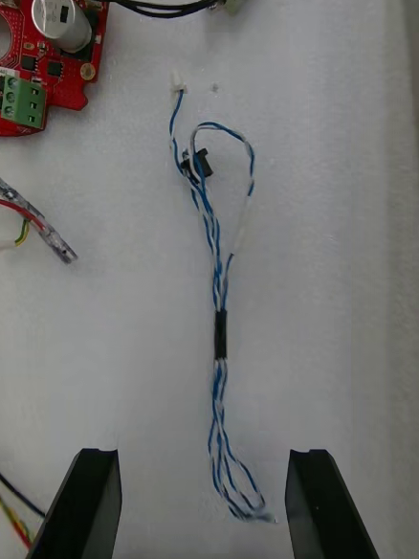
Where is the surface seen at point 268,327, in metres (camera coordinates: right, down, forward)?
(0.024, 0.020, 0.154)

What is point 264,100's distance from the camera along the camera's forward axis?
0.149 metres

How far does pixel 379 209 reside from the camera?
0.488 ft

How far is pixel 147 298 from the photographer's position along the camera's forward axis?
0.156 meters

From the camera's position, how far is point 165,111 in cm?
15.1

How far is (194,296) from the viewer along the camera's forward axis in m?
0.155

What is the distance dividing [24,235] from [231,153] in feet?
0.304

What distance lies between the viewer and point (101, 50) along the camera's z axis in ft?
0.475

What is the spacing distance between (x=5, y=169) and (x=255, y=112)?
10.7cm

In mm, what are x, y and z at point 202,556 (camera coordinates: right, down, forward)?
(-3, 118, 160)

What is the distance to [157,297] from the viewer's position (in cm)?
15.6

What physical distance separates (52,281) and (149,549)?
12.2 centimetres

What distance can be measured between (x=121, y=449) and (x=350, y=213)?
136 millimetres

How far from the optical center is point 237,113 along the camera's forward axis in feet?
0.491

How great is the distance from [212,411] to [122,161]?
4.32 inches

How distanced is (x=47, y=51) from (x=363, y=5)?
0.124 m

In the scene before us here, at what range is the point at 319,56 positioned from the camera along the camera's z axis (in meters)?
0.146

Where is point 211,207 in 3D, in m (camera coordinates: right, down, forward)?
(0.001, -0.029, 0.153)
